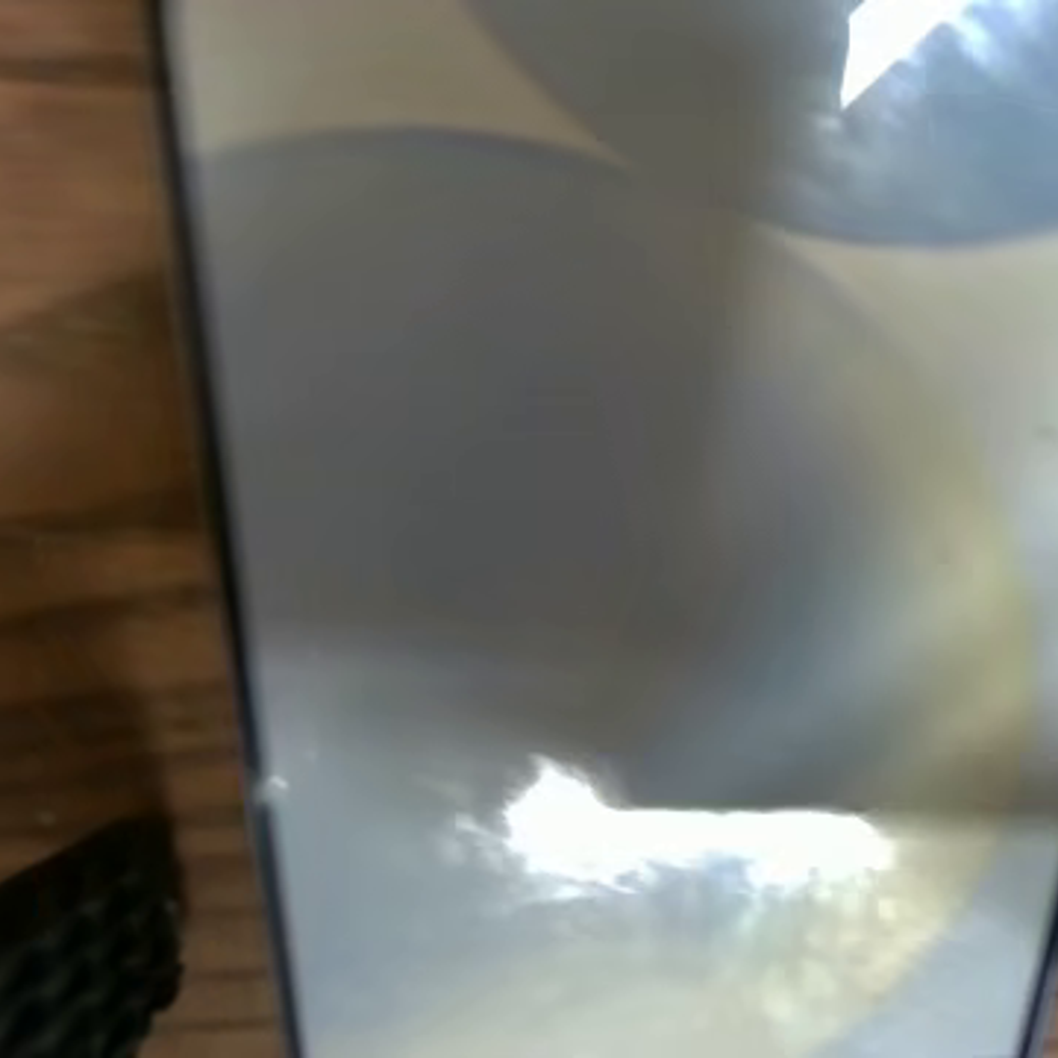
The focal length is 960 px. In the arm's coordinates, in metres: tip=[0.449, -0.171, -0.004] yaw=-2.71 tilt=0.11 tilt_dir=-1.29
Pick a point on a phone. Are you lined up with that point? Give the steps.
Phone: at (703, 292)
Where the gripper would land: (589, 868)
Offset right in the picture: about 0.008 m
Offset up in the picture: about 0.057 m
Picture right, in the arm's axes = (cos(yaw), sin(yaw)) = (cos(-2.71), sin(-2.71)) = (-0.908, -0.418)
Picture up, in the arm's axes = (-sin(yaw), cos(yaw)) = (0.418, -0.908)
Move = offset right * picture right + offset up * picture up = 0.008 * (-0.908, -0.418) + 0.057 * (0.418, -0.908) = (0.017, -0.055) m
New position = tip + move = (0.449, -0.171) + (0.017, -0.055) = (0.466, -0.226) m
Length of the move = sqrt(0.017^2 + (-0.055)^2) = 0.058 m
Lined up (within 0.02 m)? 0.058 >= 0.02, so no
